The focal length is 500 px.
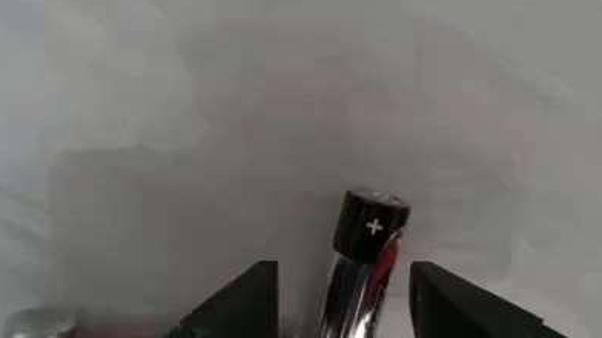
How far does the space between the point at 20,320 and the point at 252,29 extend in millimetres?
88

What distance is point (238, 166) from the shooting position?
116 mm

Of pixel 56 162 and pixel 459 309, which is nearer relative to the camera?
pixel 459 309

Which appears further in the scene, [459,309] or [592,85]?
[592,85]

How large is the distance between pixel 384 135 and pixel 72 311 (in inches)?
3.37

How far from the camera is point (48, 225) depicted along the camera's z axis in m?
0.115

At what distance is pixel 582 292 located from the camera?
4.92 inches

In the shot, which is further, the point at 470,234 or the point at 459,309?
the point at 470,234

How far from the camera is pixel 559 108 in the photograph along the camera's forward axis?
0.388ft

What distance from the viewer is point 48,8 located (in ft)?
0.357

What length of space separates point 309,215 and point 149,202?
3.7cm

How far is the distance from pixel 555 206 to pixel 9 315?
13.5 centimetres

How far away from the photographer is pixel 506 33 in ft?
0.379

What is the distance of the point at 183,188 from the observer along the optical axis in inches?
4.55

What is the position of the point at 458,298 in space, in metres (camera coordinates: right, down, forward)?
(0.027, 0.022, 0.084)

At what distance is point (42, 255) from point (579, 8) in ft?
0.448

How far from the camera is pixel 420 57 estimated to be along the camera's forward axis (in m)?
0.115

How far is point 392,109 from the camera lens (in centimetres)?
11.6

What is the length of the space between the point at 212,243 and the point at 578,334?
0.316 ft

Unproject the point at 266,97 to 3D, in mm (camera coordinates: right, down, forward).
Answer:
(-8, -16, 114)

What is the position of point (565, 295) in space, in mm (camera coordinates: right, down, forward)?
(67, 32, 125)
